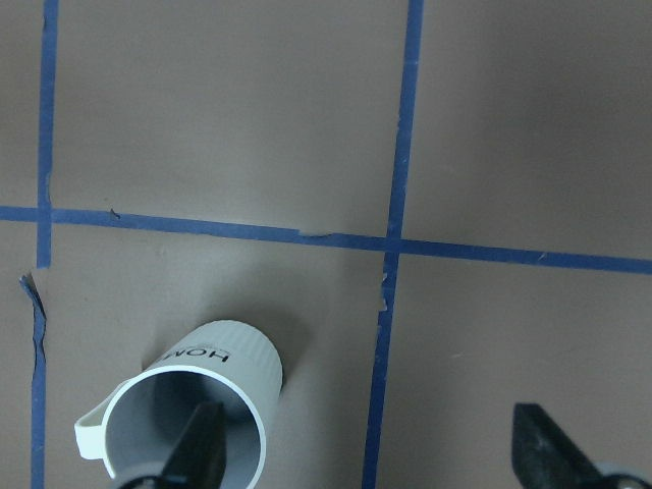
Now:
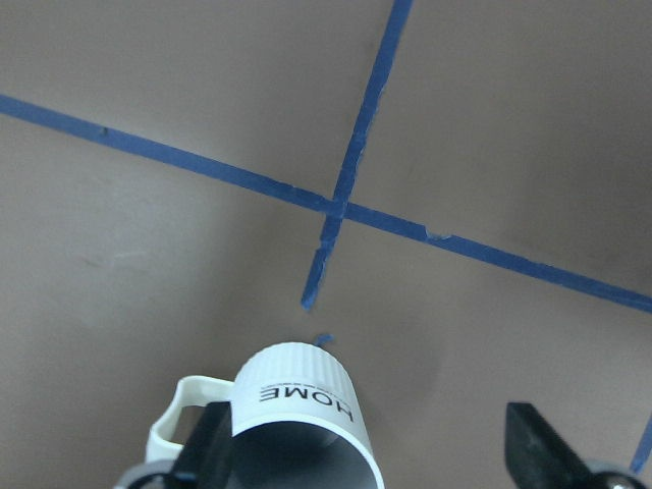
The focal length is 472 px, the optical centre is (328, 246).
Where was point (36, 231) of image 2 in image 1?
[495, 345]
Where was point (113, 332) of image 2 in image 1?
[566, 416]
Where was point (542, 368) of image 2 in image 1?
out of view
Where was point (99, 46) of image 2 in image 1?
[532, 187]
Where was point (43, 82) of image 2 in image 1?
[490, 225]
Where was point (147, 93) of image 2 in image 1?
[575, 215]
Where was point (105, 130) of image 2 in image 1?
[544, 253]
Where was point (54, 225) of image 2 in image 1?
[510, 337]
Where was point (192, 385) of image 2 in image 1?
out of view
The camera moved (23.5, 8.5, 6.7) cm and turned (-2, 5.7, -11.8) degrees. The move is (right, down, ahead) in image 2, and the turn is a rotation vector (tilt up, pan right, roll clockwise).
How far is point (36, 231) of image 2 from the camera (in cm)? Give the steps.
Same point in image 1: (495, 345)
Lens distortion: small
Without the rotation = (495, 345) rotated by (2, -5.7, 11.8) degrees = (422, 352)
Parallax in x = 422 - 36 = 386 px
Pixels from centre = 422 - 328 = 94 px
Depth = (focal length * move right - pixels from centre * move ahead) / parallax = (472 * 23.5 - 94 * 6.7) / 386 = (11092 - 629.8) / 386 = 10462.2 / 386 = 27.1 cm
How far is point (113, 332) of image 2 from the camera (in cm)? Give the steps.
Same point in image 1: (566, 416)
Lens distortion: small
Without the rotation = (566, 416) rotated by (2, -5.7, 11.8) degrees = (472, 429)
Parallax in x = 472 - 113 = 359 px
Pixels from centre = 472 - 328 = 144 px
Depth = (focal length * move right - pixels from centre * move ahead) / parallax = (472 * 23.5 - 144 * 6.7) / 359 = (11092 - 964.8) / 359 = 10127.2 / 359 = 28.2 cm
